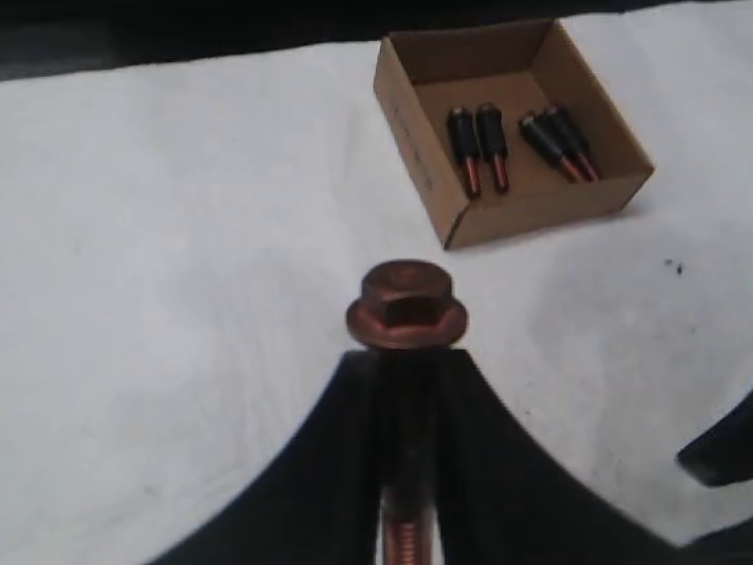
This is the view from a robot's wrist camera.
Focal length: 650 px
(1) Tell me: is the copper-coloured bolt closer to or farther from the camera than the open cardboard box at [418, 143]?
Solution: closer
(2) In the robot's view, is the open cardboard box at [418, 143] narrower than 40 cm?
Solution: yes
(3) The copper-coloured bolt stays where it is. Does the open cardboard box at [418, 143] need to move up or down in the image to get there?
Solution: down
